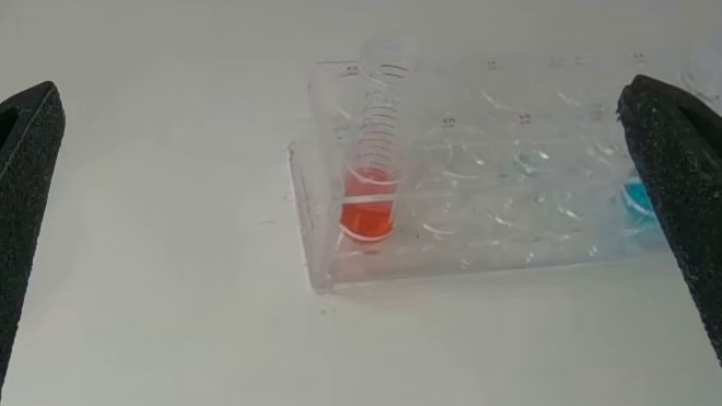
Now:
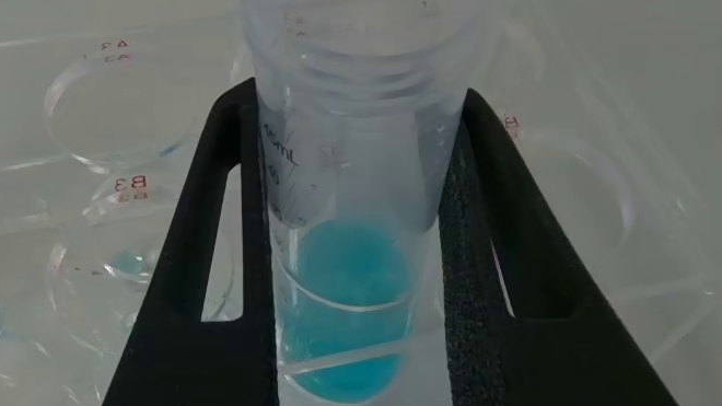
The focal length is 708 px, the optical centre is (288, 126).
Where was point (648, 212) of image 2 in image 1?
out of view
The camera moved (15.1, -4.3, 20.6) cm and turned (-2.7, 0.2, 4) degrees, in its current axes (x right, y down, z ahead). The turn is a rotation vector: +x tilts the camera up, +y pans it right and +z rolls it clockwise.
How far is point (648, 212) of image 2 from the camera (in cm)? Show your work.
Same point in image 1: out of view, so can't triangulate
Depth: about 22.5 cm
